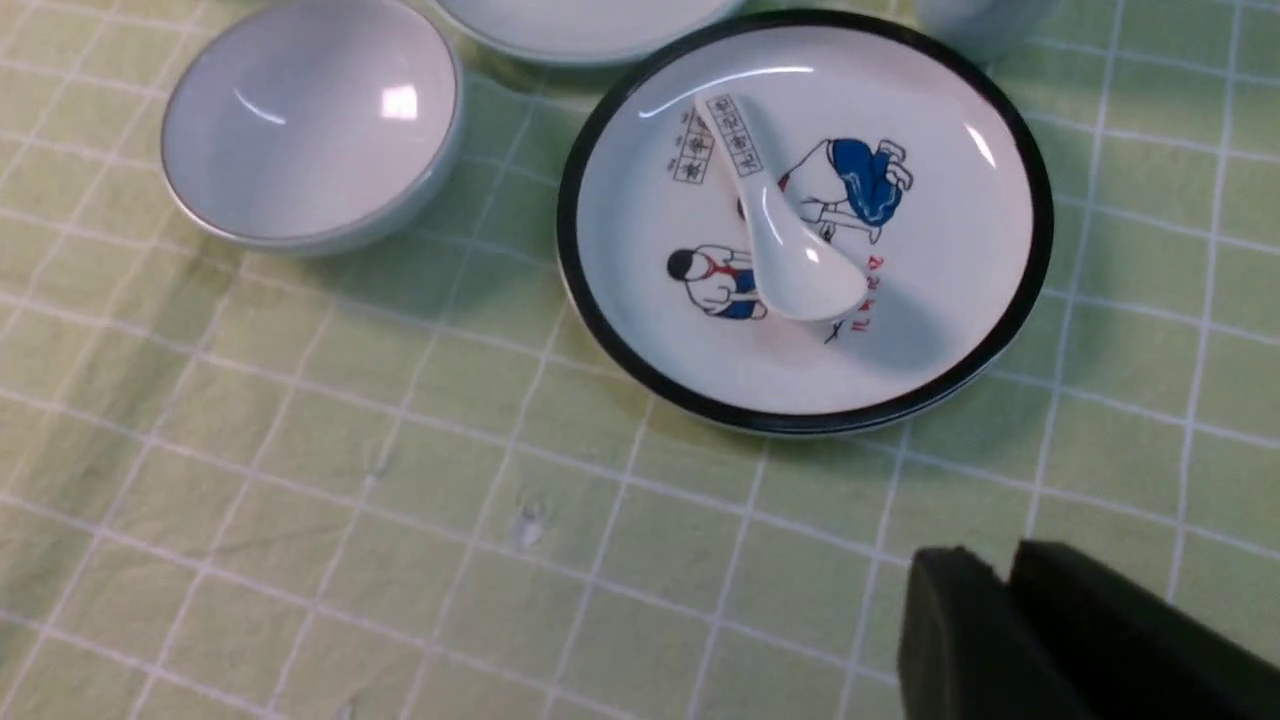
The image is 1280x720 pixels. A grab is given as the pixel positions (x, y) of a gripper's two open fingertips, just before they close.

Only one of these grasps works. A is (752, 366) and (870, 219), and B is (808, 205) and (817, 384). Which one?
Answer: A

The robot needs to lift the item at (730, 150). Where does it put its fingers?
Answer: [[714, 237], [810, 192]]

